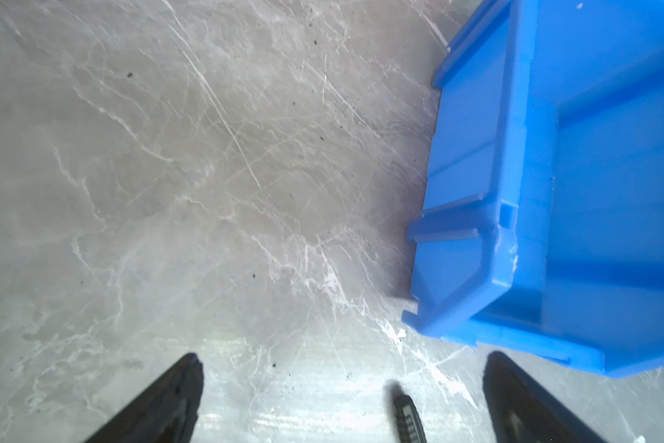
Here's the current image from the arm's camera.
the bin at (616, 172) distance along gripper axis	6 inches
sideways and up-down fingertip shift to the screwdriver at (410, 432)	right 2 inches / down 6 inches
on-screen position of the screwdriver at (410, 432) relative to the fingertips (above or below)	below
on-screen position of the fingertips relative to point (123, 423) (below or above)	above
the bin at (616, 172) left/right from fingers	right 8 inches
